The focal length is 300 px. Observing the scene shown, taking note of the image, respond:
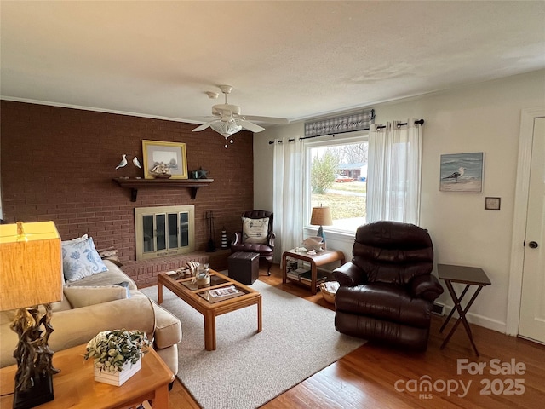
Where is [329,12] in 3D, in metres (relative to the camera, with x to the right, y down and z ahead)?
(0.32, -1.09, 1.68)

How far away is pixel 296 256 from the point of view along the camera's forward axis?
4145 mm

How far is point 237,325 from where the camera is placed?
3078mm

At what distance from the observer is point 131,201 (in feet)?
14.6

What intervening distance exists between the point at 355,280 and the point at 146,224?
327cm

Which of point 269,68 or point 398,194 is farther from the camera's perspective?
point 398,194

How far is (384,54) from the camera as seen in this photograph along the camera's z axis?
2.28 m

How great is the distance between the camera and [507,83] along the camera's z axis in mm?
2793

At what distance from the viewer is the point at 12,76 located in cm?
274

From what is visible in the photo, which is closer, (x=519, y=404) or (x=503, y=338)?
(x=519, y=404)

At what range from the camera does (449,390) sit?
212 cm

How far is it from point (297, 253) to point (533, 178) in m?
2.68

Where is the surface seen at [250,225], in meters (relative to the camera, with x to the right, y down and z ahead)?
(-0.38, 0.36, 5.13)

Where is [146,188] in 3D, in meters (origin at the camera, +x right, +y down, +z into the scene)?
(-1.94, -0.24, 4.53)

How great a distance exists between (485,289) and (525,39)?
7.41 feet

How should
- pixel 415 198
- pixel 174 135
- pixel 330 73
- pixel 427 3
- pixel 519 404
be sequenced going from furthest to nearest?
pixel 174 135 → pixel 415 198 → pixel 330 73 → pixel 519 404 → pixel 427 3

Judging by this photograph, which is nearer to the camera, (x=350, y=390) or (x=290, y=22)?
(x=290, y=22)

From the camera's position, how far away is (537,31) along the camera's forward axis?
1.88 meters

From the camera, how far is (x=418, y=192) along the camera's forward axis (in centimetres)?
342

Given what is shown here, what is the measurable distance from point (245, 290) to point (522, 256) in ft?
8.70

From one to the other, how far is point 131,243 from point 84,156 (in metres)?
1.39

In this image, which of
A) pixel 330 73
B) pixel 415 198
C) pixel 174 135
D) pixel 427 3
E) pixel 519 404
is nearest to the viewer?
pixel 427 3

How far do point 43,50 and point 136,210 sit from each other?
264 cm
